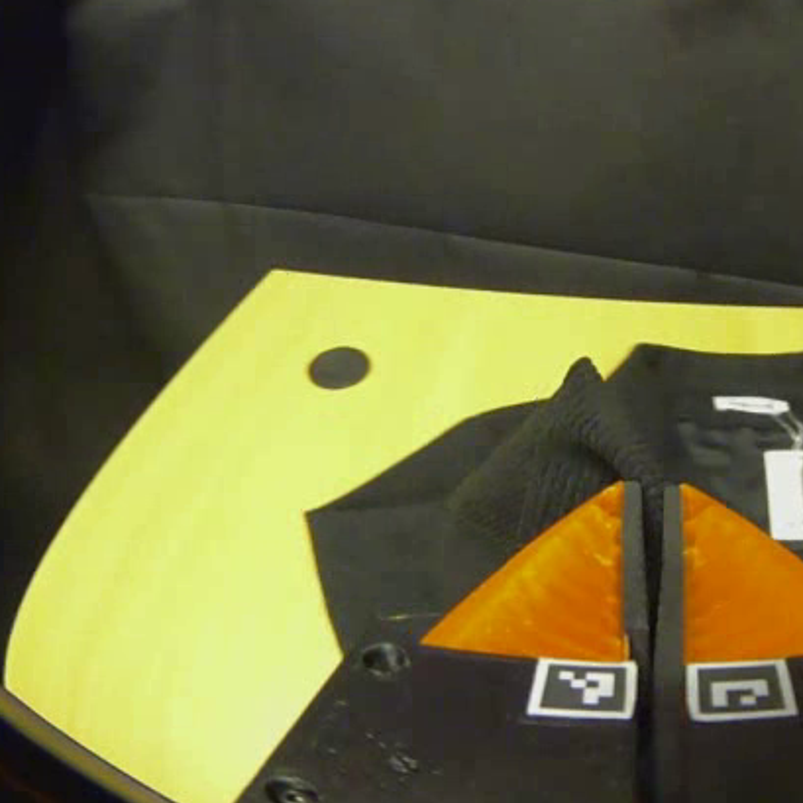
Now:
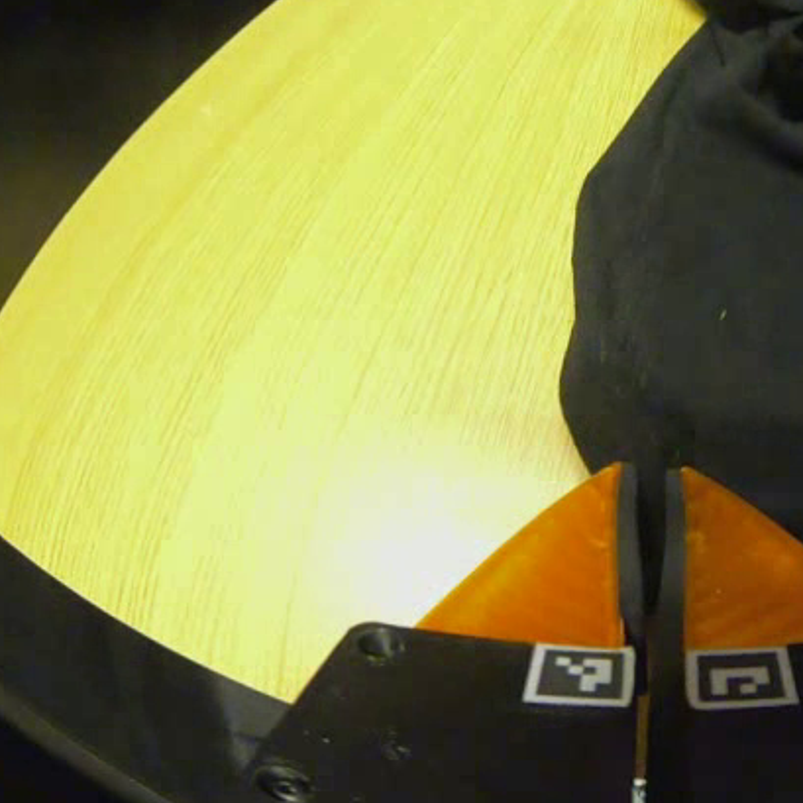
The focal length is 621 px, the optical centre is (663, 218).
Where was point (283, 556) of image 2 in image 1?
out of view
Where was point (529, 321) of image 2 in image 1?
out of view
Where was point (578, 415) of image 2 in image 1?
out of view
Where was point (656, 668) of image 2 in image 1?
on the gripper
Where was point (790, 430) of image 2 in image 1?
out of view
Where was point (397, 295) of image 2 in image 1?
out of view
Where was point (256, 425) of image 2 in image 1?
out of view
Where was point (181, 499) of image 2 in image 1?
out of view
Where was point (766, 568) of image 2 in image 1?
on the gripper
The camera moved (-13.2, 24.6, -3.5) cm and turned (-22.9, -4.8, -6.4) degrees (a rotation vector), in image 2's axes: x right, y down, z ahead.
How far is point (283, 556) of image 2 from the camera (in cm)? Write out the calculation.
Same point in image 1: out of view, so can't triangulate
Depth ~ 12.4 cm
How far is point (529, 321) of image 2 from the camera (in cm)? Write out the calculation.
Same point in image 1: out of view, so can't triangulate
Depth ~ 19.1 cm
